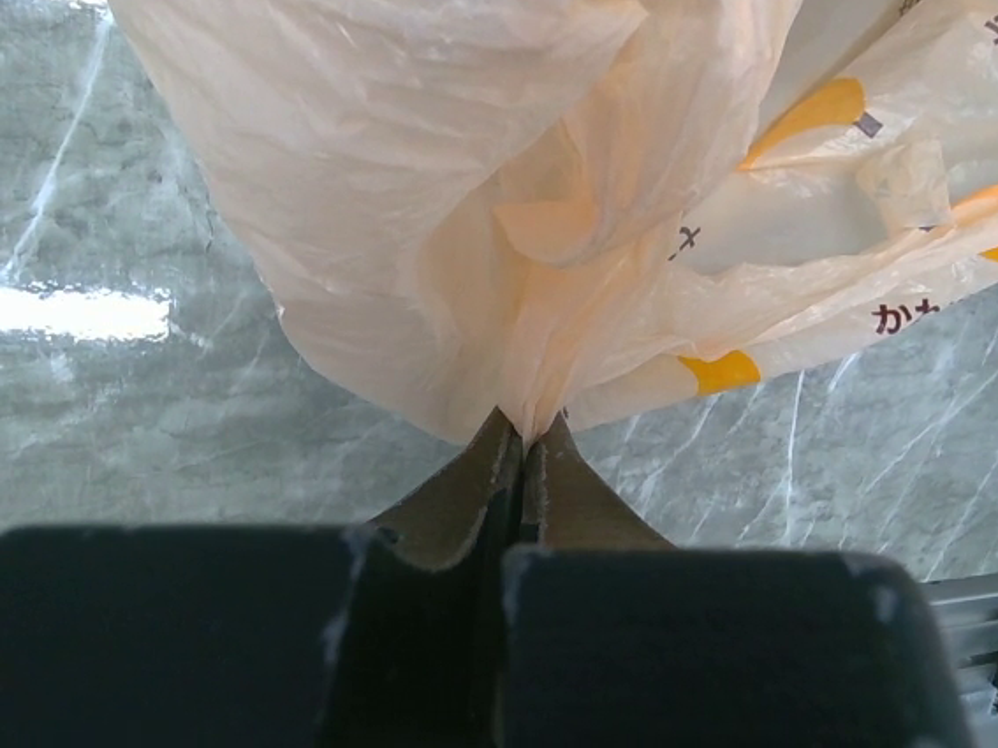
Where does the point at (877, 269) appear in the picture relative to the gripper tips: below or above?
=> above
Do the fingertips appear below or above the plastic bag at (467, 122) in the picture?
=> below
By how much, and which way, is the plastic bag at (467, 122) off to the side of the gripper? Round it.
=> left: 0.01 meters
